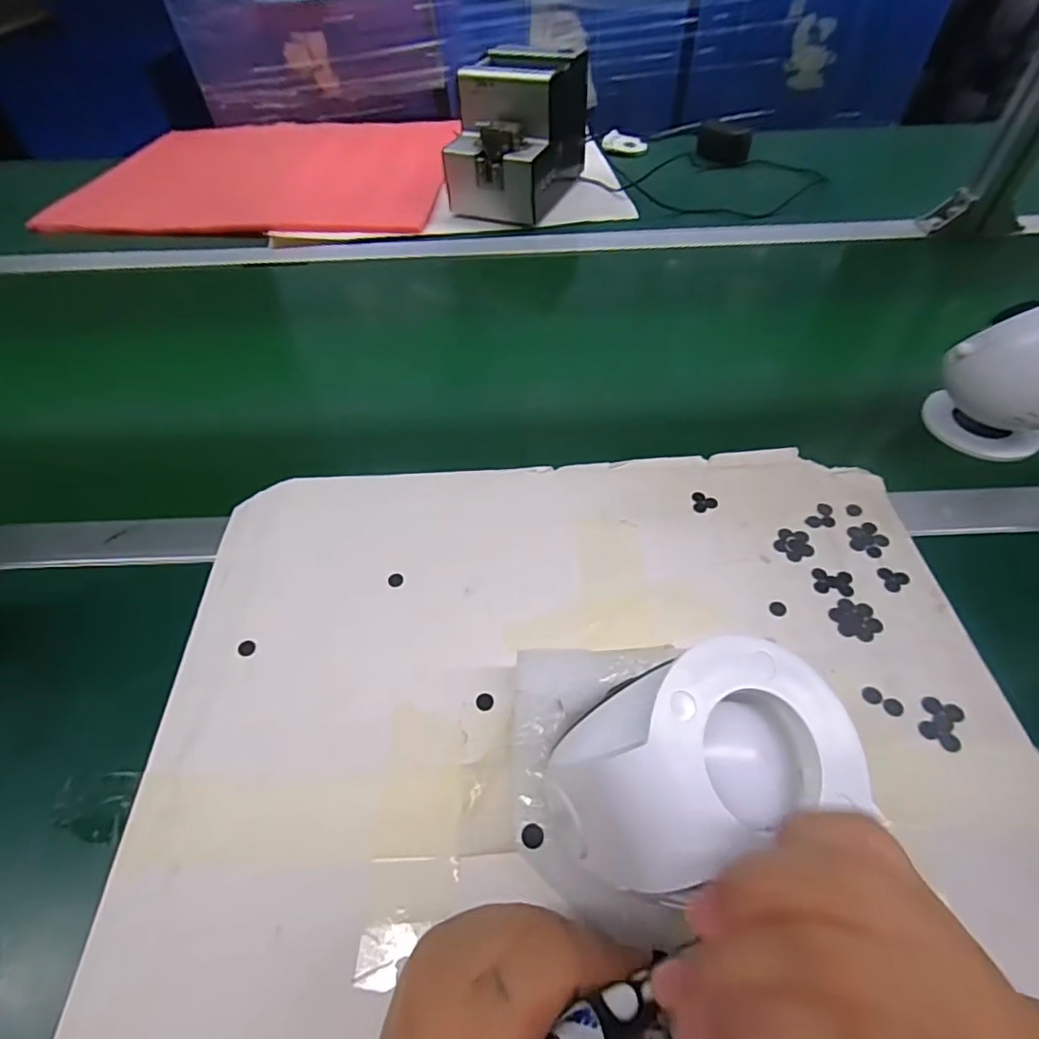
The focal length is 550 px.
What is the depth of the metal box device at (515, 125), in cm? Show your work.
Endpoints: (517, 45), (517, 227)
Actual size ≈ 23.7 cm
Size in the image = 227 - 45 = 182 px
Distance = focal length * actual size / size in the image = 550 * 23.7 / 182 = 71.6 cm
